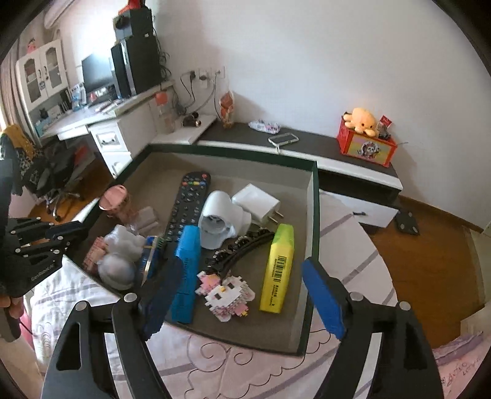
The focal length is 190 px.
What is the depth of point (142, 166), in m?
0.28
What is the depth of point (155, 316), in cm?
6.7
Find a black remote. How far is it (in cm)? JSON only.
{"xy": [189, 204], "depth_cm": 24.3}
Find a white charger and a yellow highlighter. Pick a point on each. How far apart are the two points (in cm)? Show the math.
White charger: pixel (256, 204), depth ≈ 23.2 cm
Yellow highlighter: pixel (277, 264), depth ≈ 18.8 cm
Gap across the image ≈ 6.6 cm
Depth gap = 23.2 - 18.8 = 4.4 cm
Straight-line distance = √(gap across the image² + depth gap²) = √(6.6² + 4.4²) = 7.9 cm
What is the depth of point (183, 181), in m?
0.28
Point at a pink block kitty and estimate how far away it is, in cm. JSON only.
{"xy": [227, 293], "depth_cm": 15.9}
